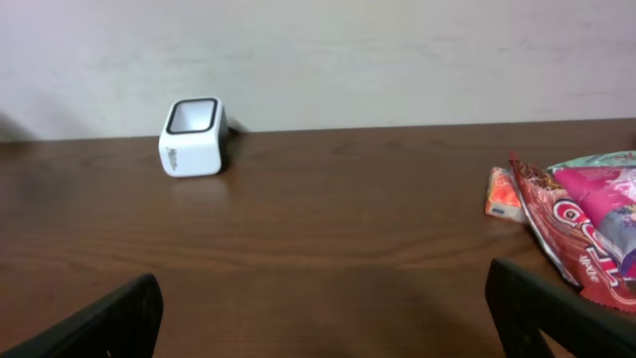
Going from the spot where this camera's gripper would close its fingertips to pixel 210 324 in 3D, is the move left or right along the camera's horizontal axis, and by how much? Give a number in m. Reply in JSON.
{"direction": "left", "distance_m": 0.090}

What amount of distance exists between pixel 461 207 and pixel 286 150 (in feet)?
0.956

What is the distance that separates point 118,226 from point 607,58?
30.87 inches

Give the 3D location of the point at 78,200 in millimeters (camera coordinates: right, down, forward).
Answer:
(-343, 33, 462)

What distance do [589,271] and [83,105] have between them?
31.15 inches

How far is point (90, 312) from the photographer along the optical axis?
0.071 m

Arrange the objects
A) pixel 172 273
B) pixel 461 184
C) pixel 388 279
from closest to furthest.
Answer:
pixel 388 279, pixel 172 273, pixel 461 184

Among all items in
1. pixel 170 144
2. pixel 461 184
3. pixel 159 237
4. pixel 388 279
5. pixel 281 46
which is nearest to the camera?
pixel 388 279

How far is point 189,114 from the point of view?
1.666 ft

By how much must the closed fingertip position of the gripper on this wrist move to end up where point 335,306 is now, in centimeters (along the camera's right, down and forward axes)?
(1.8, 7.9, 19.0)

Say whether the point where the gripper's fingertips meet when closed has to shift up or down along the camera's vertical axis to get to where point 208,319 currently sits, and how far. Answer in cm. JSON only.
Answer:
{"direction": "down", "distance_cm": 9.0}

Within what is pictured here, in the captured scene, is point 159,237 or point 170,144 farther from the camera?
point 170,144

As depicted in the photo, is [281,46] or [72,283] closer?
[72,283]

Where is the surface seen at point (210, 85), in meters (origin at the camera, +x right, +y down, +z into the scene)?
(-0.190, -0.167, 0.581)

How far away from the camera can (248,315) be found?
0.282 meters

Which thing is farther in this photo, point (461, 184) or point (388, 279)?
point (461, 184)

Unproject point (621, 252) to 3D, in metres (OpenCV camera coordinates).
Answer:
(0.264, 0.064, 0.276)

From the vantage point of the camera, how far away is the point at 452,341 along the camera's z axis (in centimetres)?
25.0

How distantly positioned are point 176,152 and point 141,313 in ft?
1.390

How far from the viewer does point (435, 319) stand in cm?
26.8

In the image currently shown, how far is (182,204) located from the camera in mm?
435

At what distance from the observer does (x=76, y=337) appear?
6.4 cm

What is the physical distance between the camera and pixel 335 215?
395mm

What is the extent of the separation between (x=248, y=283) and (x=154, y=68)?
451 mm

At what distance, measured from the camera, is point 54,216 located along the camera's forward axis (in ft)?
1.415

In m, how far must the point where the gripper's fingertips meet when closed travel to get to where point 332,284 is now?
0.222

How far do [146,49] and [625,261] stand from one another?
0.688 metres
